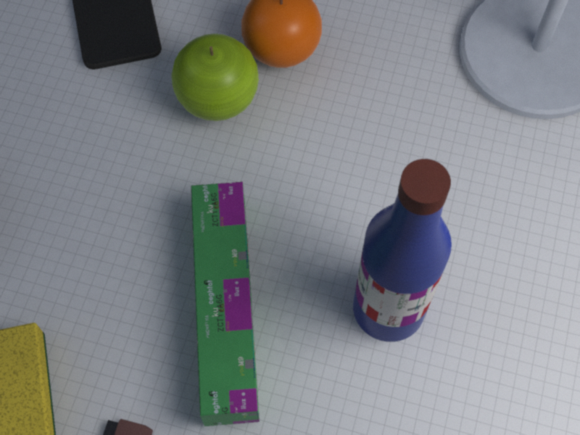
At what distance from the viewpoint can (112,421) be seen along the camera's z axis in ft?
2.331

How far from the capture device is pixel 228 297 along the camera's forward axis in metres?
0.717

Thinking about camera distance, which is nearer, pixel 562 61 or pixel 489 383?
pixel 489 383

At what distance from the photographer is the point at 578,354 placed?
2.422 feet

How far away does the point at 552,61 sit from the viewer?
0.839 meters

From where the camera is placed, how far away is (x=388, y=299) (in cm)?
65.5

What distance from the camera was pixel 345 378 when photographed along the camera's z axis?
2.397 ft

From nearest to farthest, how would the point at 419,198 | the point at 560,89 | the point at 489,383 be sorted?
the point at 419,198
the point at 489,383
the point at 560,89

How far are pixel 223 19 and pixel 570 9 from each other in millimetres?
329

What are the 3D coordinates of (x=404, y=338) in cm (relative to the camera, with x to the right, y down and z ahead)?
(9.3, 9.9, 74.2)

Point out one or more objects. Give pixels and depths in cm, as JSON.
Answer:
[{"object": "bottle", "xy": [404, 255], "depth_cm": 59.9}]

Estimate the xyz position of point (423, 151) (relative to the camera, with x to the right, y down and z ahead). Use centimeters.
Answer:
(11.9, -5.9, 81.6)

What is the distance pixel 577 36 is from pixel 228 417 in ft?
1.563

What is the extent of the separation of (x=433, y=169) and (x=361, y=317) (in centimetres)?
21.3

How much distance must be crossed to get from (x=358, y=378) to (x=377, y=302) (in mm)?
89

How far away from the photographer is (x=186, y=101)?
2.589 ft

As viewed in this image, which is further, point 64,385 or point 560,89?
point 560,89

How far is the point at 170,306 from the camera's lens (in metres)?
0.757
